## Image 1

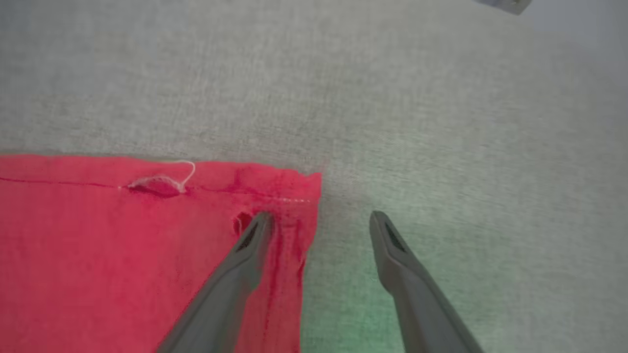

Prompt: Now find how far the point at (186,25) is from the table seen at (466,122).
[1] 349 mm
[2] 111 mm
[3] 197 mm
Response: [3]

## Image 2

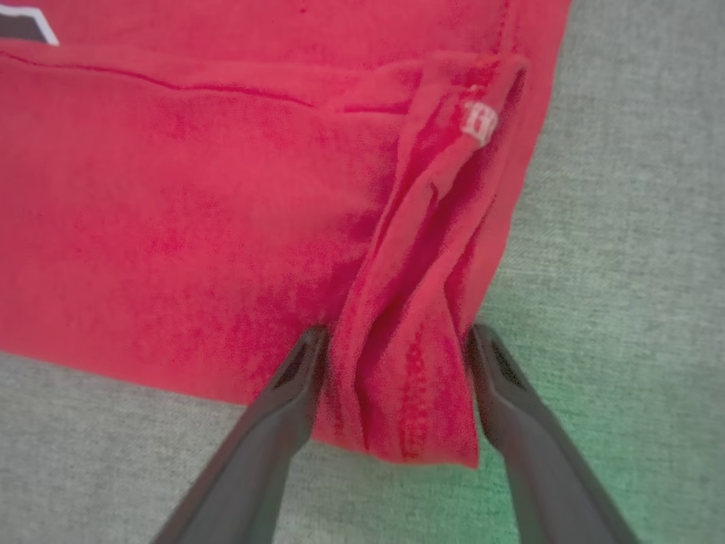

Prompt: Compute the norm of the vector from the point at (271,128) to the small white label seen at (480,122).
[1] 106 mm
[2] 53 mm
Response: [2]

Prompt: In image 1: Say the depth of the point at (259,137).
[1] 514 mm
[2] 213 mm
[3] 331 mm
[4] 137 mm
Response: [4]

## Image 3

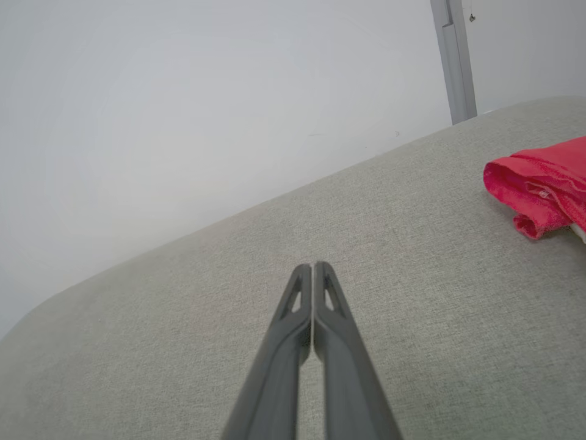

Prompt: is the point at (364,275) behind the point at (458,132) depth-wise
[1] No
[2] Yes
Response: [1]

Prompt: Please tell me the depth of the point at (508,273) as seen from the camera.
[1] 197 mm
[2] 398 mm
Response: [1]

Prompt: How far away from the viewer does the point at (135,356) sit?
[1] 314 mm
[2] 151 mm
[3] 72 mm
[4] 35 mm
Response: [1]

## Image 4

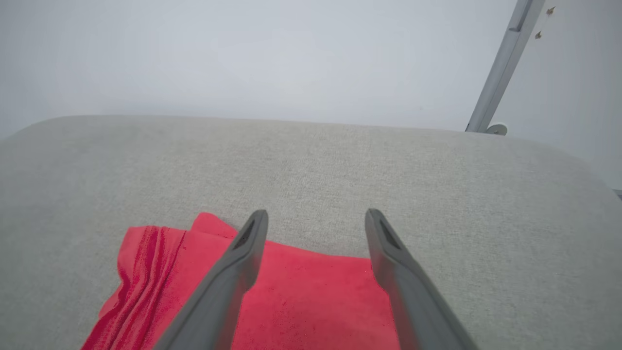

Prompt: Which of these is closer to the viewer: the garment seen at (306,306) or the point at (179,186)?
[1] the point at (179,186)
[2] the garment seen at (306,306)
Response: [2]

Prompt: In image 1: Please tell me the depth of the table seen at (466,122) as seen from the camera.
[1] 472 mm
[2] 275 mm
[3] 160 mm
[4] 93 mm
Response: [3]

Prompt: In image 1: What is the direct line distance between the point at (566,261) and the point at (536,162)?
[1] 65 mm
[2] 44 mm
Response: [1]

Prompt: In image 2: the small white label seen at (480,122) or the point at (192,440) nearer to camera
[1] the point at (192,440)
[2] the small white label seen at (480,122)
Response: [2]

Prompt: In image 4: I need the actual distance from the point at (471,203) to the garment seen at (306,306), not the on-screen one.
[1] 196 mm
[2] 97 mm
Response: [1]

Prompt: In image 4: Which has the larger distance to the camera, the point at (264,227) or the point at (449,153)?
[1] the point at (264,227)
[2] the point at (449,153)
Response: [2]

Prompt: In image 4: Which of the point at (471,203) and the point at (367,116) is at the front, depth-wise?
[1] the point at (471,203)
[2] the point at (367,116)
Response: [1]

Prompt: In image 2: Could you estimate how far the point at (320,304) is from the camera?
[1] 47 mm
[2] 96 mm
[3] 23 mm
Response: [2]

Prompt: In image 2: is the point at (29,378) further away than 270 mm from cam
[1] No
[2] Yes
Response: [1]

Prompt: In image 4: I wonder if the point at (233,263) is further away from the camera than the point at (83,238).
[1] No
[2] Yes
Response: [1]

